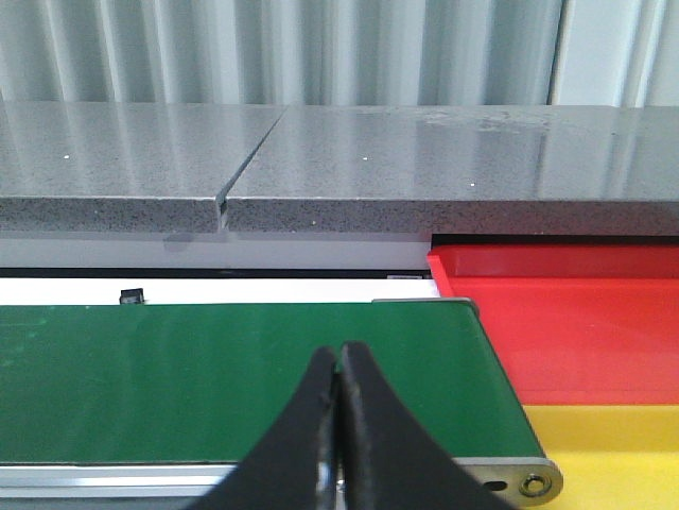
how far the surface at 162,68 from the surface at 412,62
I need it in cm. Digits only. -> 50.6
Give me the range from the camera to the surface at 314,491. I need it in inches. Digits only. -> 2.5
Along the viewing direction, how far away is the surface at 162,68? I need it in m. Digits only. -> 1.074
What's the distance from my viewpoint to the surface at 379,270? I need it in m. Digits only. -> 0.579
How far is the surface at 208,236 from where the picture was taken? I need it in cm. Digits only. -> 55.7
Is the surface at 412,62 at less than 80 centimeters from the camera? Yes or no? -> No.
